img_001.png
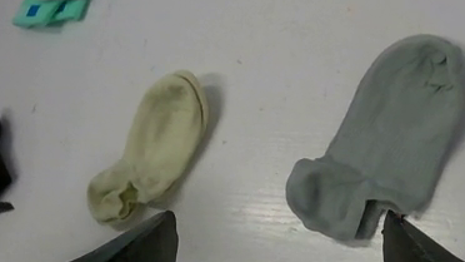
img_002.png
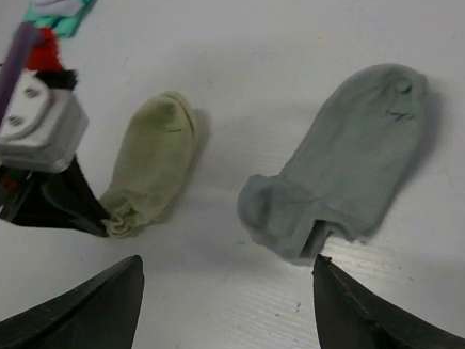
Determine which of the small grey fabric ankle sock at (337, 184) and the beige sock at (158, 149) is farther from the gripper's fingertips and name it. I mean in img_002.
beige sock
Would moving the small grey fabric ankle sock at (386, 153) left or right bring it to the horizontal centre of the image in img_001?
left
